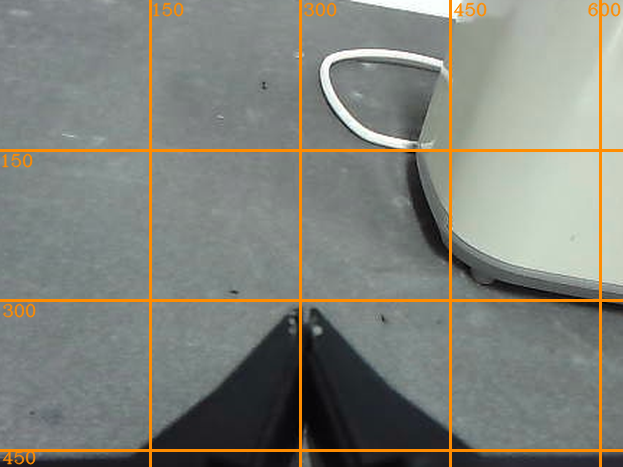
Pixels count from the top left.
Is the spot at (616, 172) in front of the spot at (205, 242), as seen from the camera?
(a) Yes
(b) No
(a) Yes

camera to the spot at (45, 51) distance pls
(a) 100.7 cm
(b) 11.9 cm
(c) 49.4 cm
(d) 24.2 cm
(c) 49.4 cm

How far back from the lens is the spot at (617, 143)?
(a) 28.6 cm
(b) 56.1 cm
(a) 28.6 cm

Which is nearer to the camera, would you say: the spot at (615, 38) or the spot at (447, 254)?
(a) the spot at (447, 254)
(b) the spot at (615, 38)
(b) the spot at (615, 38)

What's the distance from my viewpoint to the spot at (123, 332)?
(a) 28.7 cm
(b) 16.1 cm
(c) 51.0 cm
(a) 28.7 cm

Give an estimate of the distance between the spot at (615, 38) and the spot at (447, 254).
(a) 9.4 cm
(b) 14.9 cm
(b) 14.9 cm

